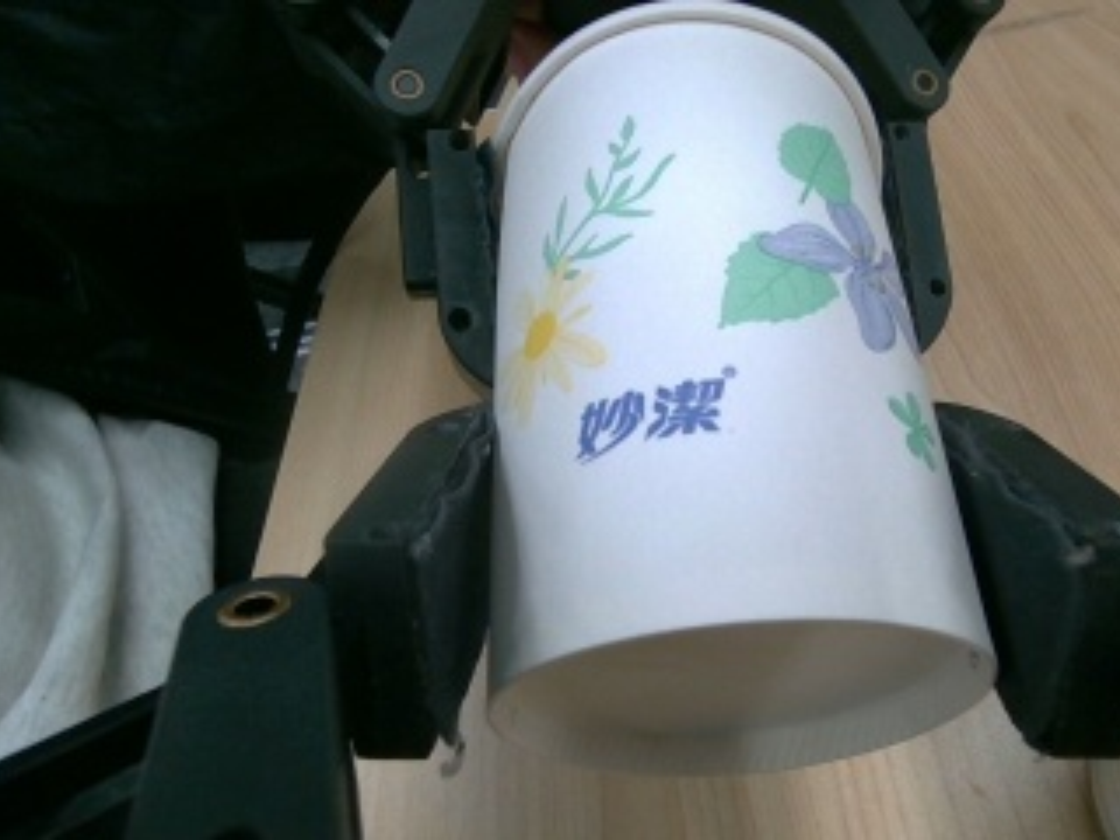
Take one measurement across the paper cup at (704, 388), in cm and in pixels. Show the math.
True size ≈ 4.9 cm
Edge pixels: (498, 388), (925, 388)
Size in pixels = 925 - 498 = 427 px
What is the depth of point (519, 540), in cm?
7.8
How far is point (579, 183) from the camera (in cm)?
9.1
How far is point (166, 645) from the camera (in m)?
0.254
